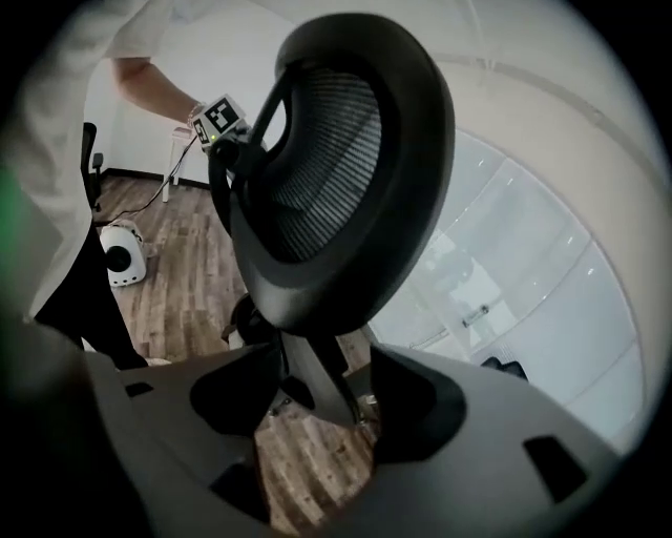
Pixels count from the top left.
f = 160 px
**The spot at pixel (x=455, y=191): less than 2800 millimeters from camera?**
yes

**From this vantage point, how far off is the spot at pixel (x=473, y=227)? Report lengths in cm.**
About 117.3 centimeters from the camera.

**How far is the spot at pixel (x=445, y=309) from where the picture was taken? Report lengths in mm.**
The camera is 1332 millimeters from the spot at pixel (x=445, y=309).

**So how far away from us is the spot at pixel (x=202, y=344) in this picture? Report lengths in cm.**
78.3 centimeters or so.

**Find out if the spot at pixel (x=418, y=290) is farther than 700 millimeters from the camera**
yes

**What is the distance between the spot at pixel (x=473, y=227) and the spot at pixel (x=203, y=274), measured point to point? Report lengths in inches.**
My estimate is 95.2 inches.

